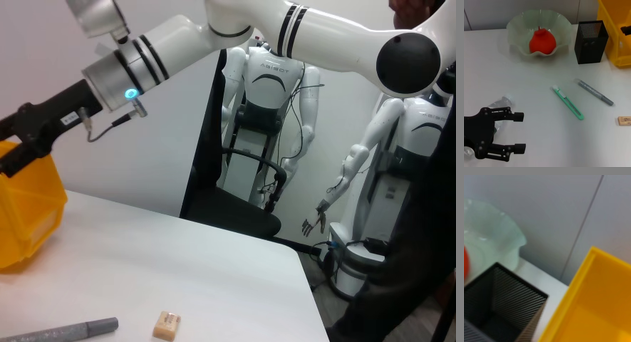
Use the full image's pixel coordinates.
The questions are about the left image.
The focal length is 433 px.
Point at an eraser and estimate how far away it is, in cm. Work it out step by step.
Location: (166, 325)
Opposite edges: (156, 323), (177, 329)
Size in pixels = √((177 - 156)² + (329 - 323)²) = 22 px
Real size ≈ 2.2 cm
Depth = focal length · real size / size in pixels = 433 · 2.2 / 22 = 43.3 cm
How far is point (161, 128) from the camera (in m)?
0.83
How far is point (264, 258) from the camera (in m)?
0.72
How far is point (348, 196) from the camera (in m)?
2.97
